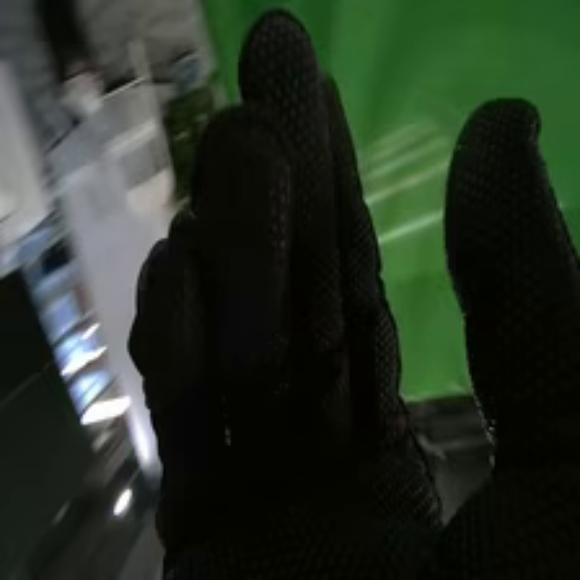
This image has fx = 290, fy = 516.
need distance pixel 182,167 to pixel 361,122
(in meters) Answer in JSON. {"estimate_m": 1.96}
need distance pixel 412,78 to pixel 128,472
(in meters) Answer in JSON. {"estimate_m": 3.94}
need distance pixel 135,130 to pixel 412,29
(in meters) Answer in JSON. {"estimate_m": 2.14}
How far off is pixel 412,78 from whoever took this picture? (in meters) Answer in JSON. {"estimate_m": 1.13}
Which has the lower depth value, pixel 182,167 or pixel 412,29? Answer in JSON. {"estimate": "pixel 412,29"}
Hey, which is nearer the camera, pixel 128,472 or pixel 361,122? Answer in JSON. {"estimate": "pixel 361,122"}
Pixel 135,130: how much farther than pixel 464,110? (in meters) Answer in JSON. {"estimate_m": 1.24}
